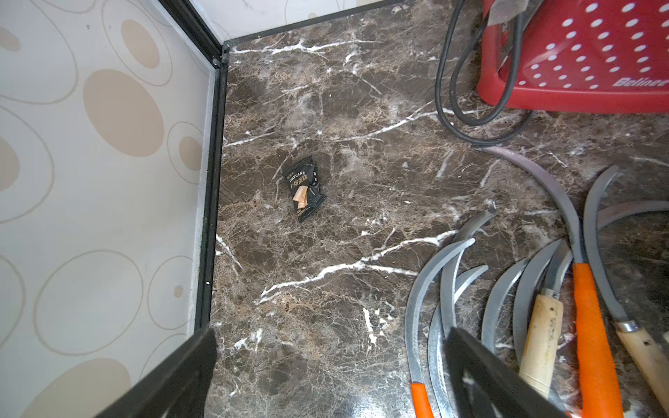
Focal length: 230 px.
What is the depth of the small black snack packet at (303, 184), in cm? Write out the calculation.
True size: about 7.4 cm
Opposite edges: (297, 163), (313, 213)
Apparent size = sqrt((313 - 297)^2 + (213 - 163)^2) = 52 px
Distance from the camera = focal length * true size / apparent size = 230 * 7.4 / 52 = 32.7 cm
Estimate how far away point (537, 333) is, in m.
0.24
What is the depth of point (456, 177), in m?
0.31
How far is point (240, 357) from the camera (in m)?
0.32
